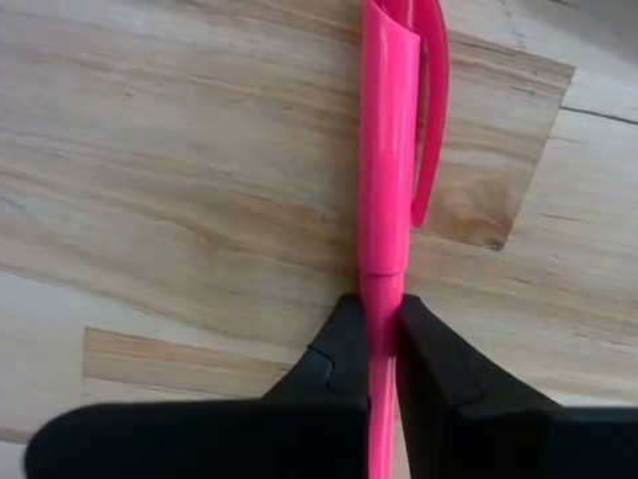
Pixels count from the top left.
- Compute the depth of the pink pen at 388,160 in camera coordinates. A rough figure will do.
- 8 cm
- Which of these is closer to the viewer: point 142,80 or point 32,321?
- point 142,80
- Which has the lower depth value, point 261,357 or point 132,113?
- point 132,113
- What's the depth of point 525,193 in this frame? A rough figure will do.
- 9 cm
- Say the depth of point 354,209. A rough figure will do.
- 10 cm
